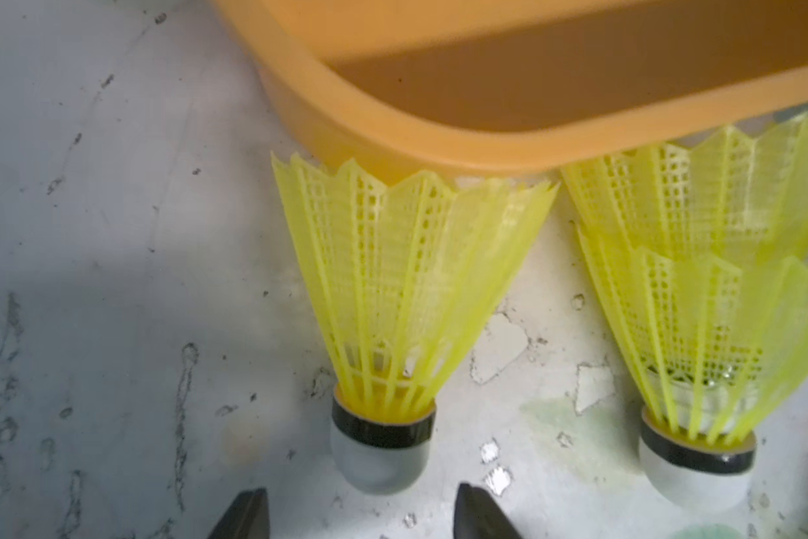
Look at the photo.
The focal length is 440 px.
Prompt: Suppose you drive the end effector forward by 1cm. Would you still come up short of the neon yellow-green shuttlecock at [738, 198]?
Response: yes

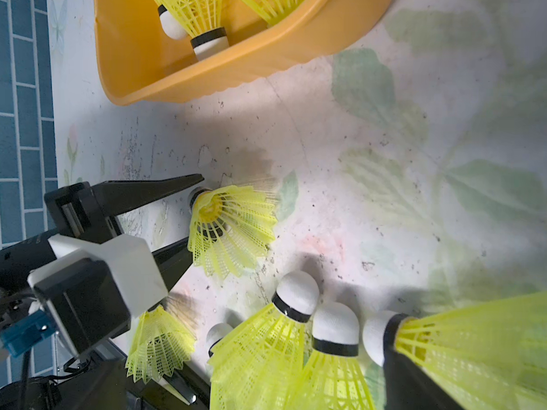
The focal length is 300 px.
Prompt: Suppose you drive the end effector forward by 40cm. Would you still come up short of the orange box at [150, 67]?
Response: no

